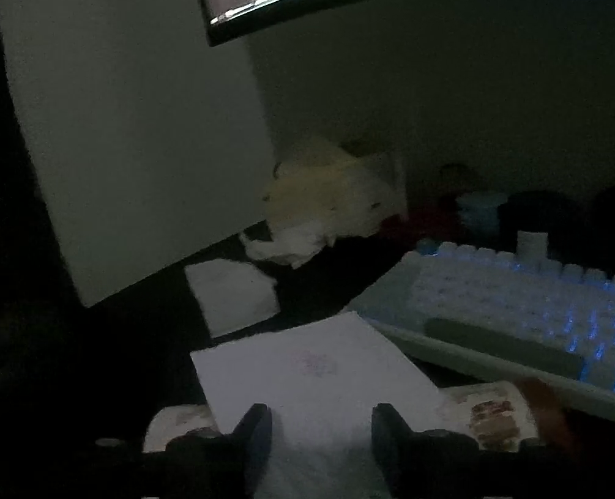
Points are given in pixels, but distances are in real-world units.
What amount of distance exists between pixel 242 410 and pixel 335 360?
40 mm

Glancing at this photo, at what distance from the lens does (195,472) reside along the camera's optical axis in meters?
0.071

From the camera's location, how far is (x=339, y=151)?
50.9 cm

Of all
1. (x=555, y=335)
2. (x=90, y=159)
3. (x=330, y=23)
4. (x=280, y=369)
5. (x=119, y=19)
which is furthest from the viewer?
(x=90, y=159)

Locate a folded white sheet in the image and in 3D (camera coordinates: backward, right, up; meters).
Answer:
[231,292], at (-0.408, -0.068, -0.038)

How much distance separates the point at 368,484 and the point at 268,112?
733 mm

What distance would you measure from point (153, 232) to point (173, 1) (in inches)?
25.88

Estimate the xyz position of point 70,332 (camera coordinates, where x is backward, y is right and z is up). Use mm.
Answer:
(-453, -264, -85)

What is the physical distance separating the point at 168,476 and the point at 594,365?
0.842 feet

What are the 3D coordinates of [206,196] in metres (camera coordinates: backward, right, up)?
(-1.034, -0.231, 0.124)

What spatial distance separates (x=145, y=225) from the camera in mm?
1259

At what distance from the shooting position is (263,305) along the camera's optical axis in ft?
1.332

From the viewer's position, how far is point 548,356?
24.9cm

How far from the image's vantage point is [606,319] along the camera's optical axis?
259 millimetres

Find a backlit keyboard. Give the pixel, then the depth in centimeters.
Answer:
(597, 334), 25.0 centimeters

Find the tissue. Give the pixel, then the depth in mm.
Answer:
(311, 376), 158 mm

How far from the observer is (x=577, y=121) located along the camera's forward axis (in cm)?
41.7

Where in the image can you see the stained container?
(494,419)

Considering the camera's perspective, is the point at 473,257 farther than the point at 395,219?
No

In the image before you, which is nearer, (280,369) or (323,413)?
(323,413)

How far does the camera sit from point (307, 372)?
16.0cm
